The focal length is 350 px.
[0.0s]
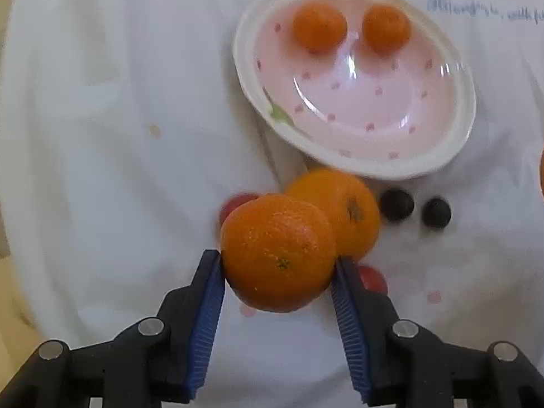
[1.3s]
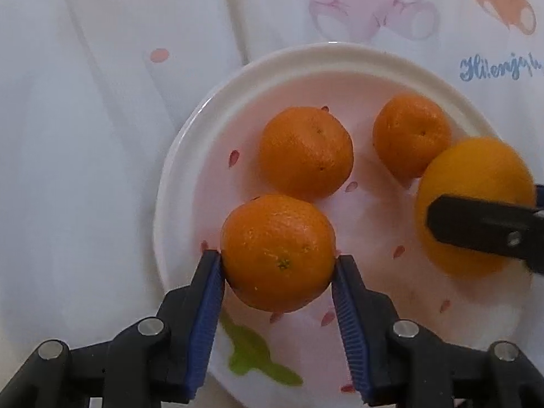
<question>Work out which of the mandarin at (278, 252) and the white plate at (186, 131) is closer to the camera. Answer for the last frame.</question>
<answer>The mandarin.</answer>
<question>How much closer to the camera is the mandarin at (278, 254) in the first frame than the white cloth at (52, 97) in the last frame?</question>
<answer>0.045 m.</answer>
